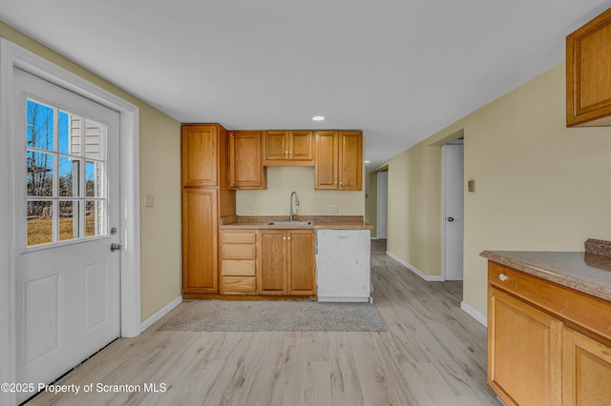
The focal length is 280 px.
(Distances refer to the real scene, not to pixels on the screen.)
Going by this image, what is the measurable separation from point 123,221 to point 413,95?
2.92 metres

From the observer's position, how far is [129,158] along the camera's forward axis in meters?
2.59

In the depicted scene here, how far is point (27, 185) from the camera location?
1767 millimetres

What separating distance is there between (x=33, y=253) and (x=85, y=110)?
3.71ft

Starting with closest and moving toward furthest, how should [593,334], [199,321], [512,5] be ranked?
[593,334] < [512,5] < [199,321]

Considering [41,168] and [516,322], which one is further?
[41,168]

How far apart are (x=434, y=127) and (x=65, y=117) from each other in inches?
150

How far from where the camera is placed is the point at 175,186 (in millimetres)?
3396

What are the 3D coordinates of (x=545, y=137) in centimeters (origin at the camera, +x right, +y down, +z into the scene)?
(184, -50, 215)

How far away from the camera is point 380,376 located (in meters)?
2.02

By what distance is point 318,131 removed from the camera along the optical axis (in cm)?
380

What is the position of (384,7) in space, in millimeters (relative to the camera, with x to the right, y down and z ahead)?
(398, -991, 1418)

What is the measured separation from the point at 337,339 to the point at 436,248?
101 inches

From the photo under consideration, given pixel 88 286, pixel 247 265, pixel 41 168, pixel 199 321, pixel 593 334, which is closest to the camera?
pixel 593 334

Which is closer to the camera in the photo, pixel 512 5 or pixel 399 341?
pixel 512 5

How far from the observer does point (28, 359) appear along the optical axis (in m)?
1.76

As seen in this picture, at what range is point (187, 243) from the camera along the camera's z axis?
3531 mm

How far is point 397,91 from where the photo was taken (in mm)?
2467

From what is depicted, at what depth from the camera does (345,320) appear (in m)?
2.96

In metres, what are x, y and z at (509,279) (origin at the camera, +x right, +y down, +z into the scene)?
(1.15, 0.43, 1.58)

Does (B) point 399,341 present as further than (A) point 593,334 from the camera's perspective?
Yes

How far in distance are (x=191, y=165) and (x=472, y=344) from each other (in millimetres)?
3534

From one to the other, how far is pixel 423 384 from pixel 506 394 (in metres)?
0.50
